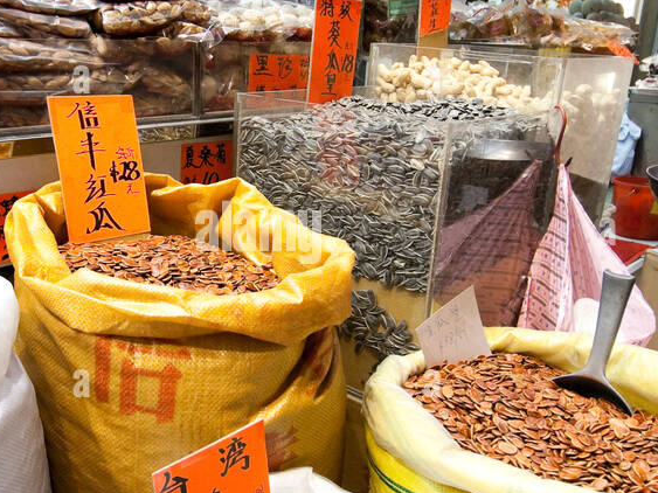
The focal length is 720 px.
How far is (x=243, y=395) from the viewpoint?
95cm

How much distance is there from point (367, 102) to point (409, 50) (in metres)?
0.38

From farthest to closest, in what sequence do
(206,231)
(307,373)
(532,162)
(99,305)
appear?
(532,162), (206,231), (307,373), (99,305)

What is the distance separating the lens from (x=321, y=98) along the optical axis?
1658 millimetres

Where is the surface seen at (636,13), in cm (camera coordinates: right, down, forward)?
(213, -162, 542)

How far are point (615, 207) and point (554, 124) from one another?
2.07 m

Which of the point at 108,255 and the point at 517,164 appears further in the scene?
the point at 517,164

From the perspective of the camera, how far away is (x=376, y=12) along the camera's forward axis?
7.17 feet

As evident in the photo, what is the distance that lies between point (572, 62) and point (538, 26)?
0.57 m

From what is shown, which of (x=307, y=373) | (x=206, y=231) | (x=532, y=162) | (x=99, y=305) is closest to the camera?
(x=99, y=305)

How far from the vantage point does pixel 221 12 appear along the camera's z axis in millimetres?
1618

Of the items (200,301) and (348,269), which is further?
(348,269)

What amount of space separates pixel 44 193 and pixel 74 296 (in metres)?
0.36

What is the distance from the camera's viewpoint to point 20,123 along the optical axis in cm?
121

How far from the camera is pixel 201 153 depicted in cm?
158

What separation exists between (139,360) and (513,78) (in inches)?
60.0

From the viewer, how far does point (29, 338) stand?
1.02m

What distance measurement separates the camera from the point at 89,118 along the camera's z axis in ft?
3.81

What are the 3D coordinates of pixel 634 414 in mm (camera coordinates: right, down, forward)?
(466, 262, 1155)

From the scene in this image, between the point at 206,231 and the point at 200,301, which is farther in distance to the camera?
the point at 206,231

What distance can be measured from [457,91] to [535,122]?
246mm

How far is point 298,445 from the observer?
104cm

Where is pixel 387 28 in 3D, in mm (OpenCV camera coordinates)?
(165, -648, 2232)
